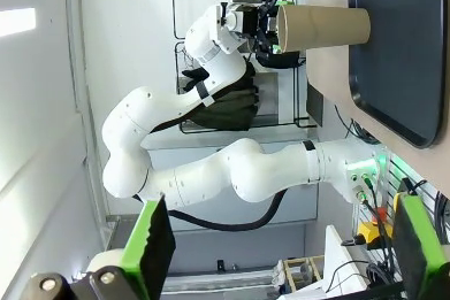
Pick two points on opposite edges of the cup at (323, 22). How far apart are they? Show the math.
Real size ≈ 7.1 cm
Edge pixels: (321, 5), (326, 47)
Size in the image = √((326 - 321)² + (47 - 5)²) = 42 px
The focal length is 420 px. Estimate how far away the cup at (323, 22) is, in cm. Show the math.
Depth = focal length · real size / size in the image = 420 · 7.1 / 42 = 71.0 cm
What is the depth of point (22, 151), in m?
2.85
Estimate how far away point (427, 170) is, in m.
0.58
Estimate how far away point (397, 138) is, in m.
0.66
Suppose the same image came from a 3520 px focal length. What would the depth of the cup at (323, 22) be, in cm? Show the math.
Depth = focal length · real size / size in the image = 3520 · 7.1 / 42 = 595.0 cm
